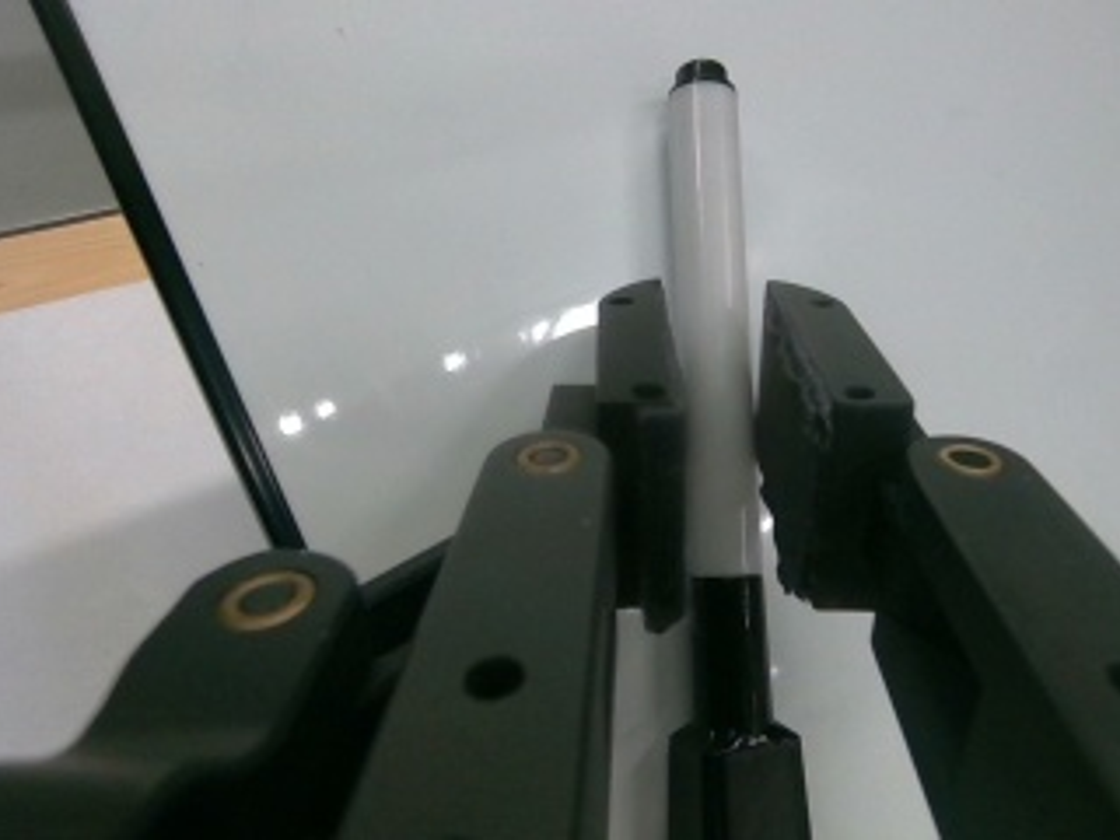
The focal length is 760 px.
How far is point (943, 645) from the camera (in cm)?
6.8
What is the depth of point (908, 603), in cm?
7.6
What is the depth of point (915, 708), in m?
0.073
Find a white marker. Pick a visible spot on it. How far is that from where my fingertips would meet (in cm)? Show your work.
Where the fingertips would meet: pixel (698, 387), depth ~ 10.8 cm
White marker: pixel (708, 260), depth ~ 10.8 cm
Forward = object depth - fingertip depth = 10.8 - 10.8 = 0.0 cm
Right of the fingertips ~ 0.1 cm
Down from the fingertips ~ -1.8 cm
Distance = sqrt(forward**2 + right**2 + down**2) = sqrt(0.0**2 + 0.1**2 + (-1.8)**2) = 1.8 cm
